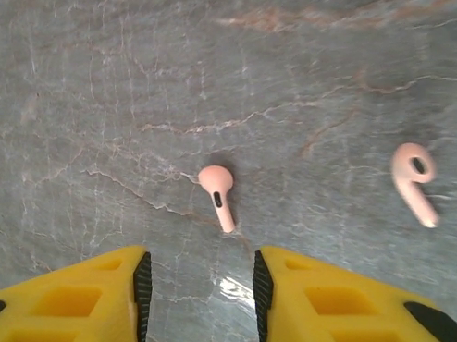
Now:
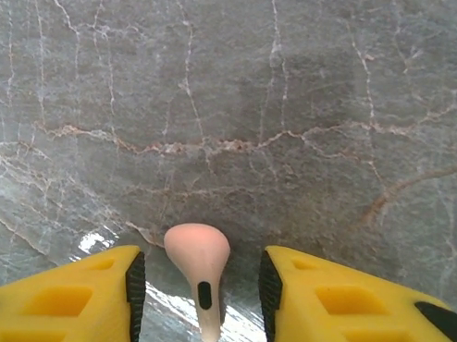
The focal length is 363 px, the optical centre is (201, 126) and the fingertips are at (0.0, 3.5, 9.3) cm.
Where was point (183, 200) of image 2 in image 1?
[208, 156]
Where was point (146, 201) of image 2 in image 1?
[190, 160]
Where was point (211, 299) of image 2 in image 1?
[221, 201]
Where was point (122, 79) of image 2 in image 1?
[171, 95]
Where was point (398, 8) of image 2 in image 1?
[301, 40]
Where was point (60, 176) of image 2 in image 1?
[145, 152]
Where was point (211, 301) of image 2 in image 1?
[221, 202]
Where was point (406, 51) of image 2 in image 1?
[309, 61]
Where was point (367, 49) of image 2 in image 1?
[289, 63]
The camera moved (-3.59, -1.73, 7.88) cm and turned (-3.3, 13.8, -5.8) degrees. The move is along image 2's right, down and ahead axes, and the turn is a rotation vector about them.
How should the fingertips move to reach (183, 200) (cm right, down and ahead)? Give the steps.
Same point in image 1: (208, 156)
Lens distortion: small
With the camera's turn undone = (208, 156) rotated by (3.3, -13.8, 5.8) degrees = (117, 132)
Shift in y = 132 - 200 = -68 px
Pixels from centre = 132 - 126 = 6 px
Depth = (focal length × move down - pixels from centre × move ahead) / shift = (363 × (-1.73) - 6 × 7.88) / (-68) = (-627.99 - 47.28) / (-68) = -675.27 / (-68) = 9.9 cm
Right of the camera = (x - centre x) × depth / focal length = (183 - 201) × 9.9 / 363 = -0.5 cm
Down from the camera = (y - centre y) × depth / focal length = (200 - 126) × 9.9 / 363 = 2.0 cm
From the fingertips = (right, down, depth) - fingertips = (-0.5, 2.0, 9.9) - (0.0, 3.5, 9.3) = (-0.5, -1.5, 0.6) cm
Between the fingers? maybe
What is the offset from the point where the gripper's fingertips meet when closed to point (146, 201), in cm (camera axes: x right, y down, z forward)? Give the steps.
Same point in image 1: (190, 160)
Lens distortion: small
With the camera's turn undone = (190, 160) rotated by (3.3, -13.8, 5.8) degrees = (98, 134)
Shift in y = 134 - 201 = -67 px
Pixels from centre = 134 - 126 = 8 px
Depth = (focal length × move down - pixels from centre × move ahead) / shift = (363 × (-1.73) - 8 × 7.88) / (-67) = (-627.99 - 63.04) / (-67) = -691.03 / (-67) = 10.3 cm
Right of the camera = (x - centre x) × depth / focal length = (146 - 201) × 10.3 / 363 = -1.6 cm
Down from the camera = (y - centre y) × depth / focal length = (201 - 126) × 10.3 / 363 = 2.1 cm
From the fingertips = (right, down, depth) - fingertips = (-1.6, 2.1, 10.3) - (0.0, 3.5, 9.3) = (-1.6, -1.4, 1.0) cm
Between the fingers? maybe
